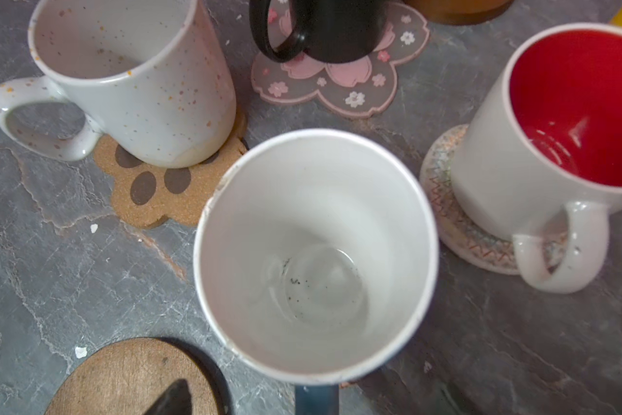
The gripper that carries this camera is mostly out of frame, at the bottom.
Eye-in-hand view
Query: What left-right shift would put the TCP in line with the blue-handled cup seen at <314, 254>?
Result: About 8 millimetres to the right.
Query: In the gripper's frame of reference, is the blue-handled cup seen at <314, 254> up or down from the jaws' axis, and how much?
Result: Shift 29 millimetres down.
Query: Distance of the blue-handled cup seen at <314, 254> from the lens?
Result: Roughly 211 millimetres.
